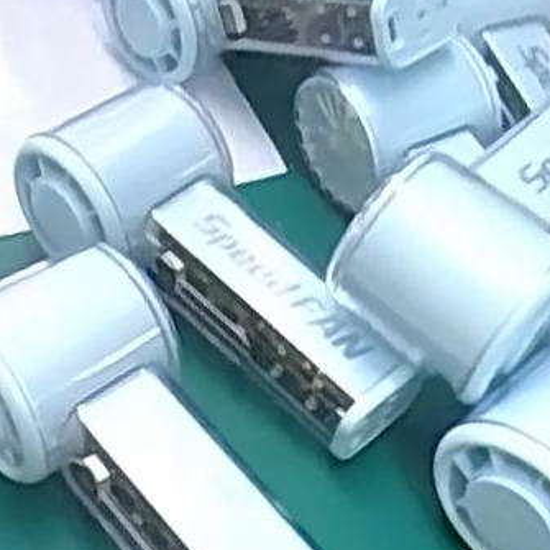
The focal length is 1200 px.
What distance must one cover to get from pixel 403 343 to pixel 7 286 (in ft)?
0.405

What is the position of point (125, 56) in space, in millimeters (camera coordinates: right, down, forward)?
(-64, -93, 507)

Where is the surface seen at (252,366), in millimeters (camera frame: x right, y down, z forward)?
(-8, 30, 389)

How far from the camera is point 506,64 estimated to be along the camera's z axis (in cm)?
46.9

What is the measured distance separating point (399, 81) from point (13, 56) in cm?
19.2

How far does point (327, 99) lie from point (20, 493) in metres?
0.179

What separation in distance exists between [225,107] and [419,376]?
0.182 m

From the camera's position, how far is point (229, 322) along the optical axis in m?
0.396

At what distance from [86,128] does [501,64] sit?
16.6 cm

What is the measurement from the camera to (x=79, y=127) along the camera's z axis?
0.411m

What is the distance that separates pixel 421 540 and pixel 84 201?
15.4 centimetres

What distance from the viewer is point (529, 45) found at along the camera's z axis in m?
0.475

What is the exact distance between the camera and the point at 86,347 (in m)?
0.359

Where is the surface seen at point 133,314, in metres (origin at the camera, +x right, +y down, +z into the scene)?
(-0.044, 0.012, 0.368)

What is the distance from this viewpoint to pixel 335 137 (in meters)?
0.448

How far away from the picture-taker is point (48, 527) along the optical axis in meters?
0.371

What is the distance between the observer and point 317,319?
383 millimetres

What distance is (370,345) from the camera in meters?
0.380
